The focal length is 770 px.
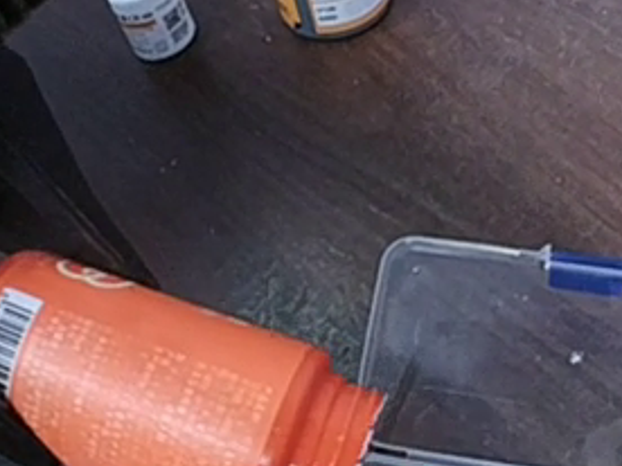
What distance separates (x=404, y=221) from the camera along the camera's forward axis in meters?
0.280

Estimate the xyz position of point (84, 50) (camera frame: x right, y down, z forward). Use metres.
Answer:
(-0.120, -0.097, 0.387)

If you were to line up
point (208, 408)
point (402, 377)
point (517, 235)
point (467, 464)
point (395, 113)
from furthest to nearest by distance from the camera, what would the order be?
point (395, 113) > point (517, 235) > point (402, 377) > point (467, 464) > point (208, 408)

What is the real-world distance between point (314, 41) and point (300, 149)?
6.6 cm

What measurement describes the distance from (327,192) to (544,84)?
0.332 ft

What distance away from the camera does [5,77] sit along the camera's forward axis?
18.1cm

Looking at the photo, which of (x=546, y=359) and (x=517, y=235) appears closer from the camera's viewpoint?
(x=546, y=359)

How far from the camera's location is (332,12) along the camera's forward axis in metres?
0.331

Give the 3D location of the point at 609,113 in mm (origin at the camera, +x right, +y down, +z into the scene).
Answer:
(119, -49, 288)

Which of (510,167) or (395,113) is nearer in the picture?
(510,167)

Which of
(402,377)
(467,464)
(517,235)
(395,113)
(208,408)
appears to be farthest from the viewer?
(395,113)

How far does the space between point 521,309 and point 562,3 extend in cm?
16.1

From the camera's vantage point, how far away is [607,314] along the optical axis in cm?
24.0

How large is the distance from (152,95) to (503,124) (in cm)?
16.3

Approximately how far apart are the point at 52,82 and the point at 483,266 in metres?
0.244

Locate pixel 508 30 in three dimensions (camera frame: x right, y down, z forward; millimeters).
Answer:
(87, -91, 326)

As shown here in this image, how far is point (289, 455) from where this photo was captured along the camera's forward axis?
0.536ft

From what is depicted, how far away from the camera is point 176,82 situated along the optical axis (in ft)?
1.161

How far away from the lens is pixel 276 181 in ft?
0.999

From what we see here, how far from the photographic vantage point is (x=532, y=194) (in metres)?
0.275

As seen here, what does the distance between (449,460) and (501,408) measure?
0.077ft

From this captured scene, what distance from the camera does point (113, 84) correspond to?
0.364 m

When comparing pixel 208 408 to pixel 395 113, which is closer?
pixel 208 408
